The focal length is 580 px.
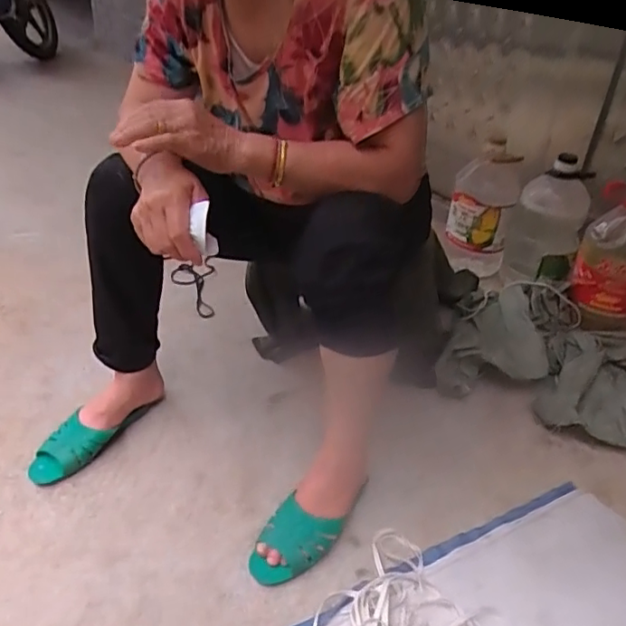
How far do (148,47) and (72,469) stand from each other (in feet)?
2.173

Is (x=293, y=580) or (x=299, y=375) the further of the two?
(x=299, y=375)

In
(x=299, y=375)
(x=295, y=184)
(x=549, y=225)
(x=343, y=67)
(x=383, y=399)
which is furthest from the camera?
(x=549, y=225)

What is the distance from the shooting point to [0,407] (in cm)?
105.7

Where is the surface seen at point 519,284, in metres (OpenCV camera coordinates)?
(0.444, -0.061, 1.241)

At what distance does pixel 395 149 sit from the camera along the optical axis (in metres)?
0.727

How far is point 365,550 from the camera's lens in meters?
0.847

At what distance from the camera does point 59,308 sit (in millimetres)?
1328

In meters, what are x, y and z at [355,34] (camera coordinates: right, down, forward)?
(0.050, -0.323, 0.671)

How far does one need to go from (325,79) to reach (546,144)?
98.3 cm

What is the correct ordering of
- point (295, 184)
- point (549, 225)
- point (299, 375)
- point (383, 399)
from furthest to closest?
point (549, 225) → point (299, 375) → point (383, 399) → point (295, 184)

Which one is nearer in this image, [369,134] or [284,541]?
[369,134]

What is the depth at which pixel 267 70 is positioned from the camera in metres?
0.752

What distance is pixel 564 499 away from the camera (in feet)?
3.045

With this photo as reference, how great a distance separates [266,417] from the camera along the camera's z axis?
1.064 metres

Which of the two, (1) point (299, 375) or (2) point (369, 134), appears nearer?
(2) point (369, 134)

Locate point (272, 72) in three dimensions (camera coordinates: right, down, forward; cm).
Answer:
(-5.2, -31.0, 74.6)

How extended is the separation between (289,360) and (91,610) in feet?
1.891

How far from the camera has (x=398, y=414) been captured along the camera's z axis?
0.989m

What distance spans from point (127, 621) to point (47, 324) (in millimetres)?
730

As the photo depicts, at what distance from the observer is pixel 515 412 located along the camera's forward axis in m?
1.082

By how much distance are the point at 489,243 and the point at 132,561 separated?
1076 millimetres

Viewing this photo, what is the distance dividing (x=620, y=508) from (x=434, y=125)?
1.305 m
